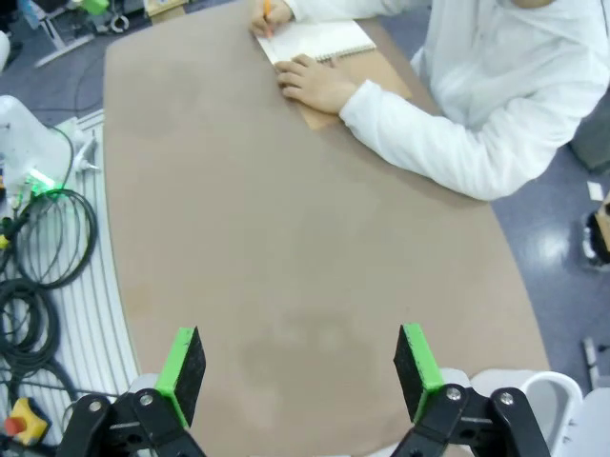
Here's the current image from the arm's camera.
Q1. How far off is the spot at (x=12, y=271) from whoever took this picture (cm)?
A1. 58 centimetres

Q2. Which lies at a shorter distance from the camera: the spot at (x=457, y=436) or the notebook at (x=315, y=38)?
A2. The spot at (x=457, y=436)

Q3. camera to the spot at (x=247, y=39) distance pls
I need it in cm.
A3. 61 centimetres

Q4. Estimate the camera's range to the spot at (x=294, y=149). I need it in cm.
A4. 54 centimetres

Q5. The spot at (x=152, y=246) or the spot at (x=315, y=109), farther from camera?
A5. The spot at (x=315, y=109)

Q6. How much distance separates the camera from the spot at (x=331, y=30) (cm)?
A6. 62 centimetres

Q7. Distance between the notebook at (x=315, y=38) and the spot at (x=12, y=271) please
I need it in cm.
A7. 83 centimetres

